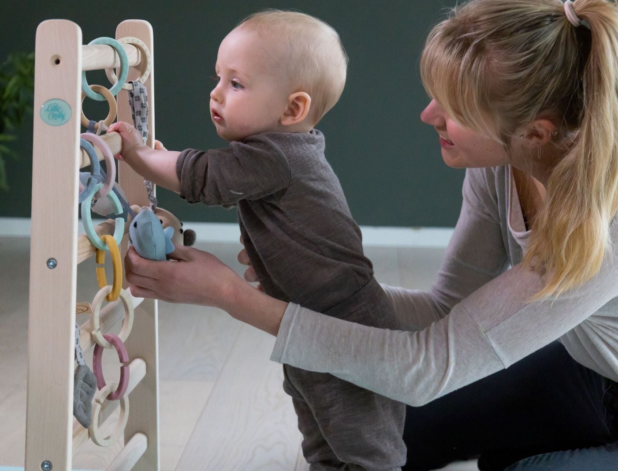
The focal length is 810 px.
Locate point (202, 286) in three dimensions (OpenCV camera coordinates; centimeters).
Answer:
(-16, 8, 118)

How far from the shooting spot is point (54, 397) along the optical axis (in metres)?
0.99

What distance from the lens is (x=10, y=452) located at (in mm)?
1758

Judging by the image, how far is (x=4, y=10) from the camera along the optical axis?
353cm

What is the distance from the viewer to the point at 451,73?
117cm

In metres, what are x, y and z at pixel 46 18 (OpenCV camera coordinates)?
(-1.16, -0.95, 3.51)

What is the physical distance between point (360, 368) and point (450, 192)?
2.55m

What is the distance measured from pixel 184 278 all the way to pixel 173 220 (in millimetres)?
209

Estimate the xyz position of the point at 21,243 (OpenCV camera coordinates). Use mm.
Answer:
(-1272, 34, 3544)

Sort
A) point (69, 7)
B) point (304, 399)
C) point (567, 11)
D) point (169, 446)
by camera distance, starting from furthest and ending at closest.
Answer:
1. point (69, 7)
2. point (169, 446)
3. point (304, 399)
4. point (567, 11)

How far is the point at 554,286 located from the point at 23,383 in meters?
1.51

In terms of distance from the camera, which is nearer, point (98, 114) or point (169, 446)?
point (169, 446)

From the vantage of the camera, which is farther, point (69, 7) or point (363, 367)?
point (69, 7)

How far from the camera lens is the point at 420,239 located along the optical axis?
3.68 meters

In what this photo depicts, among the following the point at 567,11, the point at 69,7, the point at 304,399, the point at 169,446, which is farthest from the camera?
the point at 69,7

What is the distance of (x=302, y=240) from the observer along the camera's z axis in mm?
1259

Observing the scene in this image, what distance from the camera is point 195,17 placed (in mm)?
3530

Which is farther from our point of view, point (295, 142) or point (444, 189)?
point (444, 189)

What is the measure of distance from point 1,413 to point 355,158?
2087 mm

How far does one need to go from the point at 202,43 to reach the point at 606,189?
2.72m

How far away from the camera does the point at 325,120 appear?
3593 millimetres

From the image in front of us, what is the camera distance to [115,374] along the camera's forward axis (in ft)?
7.14

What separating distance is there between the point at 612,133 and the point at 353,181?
102 inches
